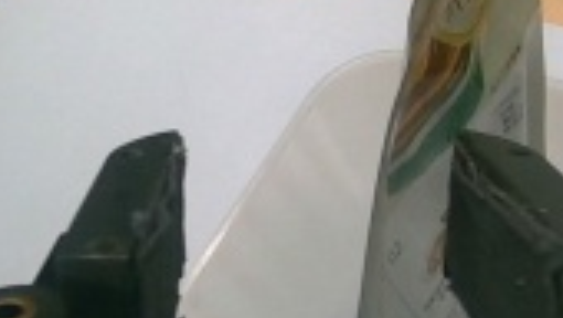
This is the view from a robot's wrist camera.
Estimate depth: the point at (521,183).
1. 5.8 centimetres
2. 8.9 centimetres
2

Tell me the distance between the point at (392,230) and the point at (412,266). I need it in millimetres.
8 millimetres

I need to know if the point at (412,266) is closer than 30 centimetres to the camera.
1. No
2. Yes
2

